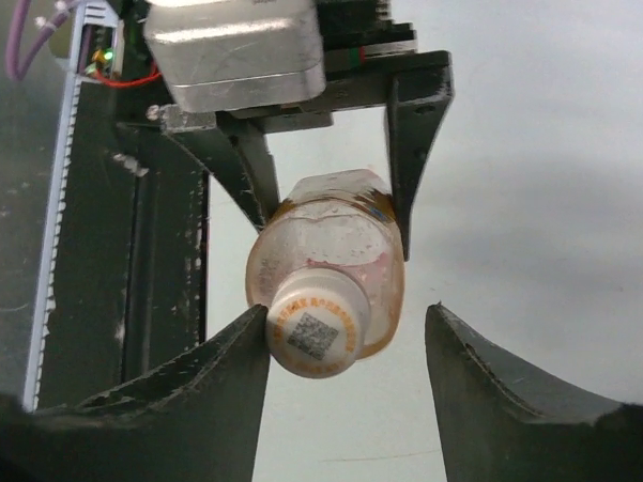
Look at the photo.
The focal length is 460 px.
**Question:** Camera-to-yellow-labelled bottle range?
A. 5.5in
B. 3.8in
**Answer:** A

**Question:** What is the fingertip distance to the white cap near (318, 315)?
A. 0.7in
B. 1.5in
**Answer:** A

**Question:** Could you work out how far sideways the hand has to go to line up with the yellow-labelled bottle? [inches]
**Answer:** left: 0.3in

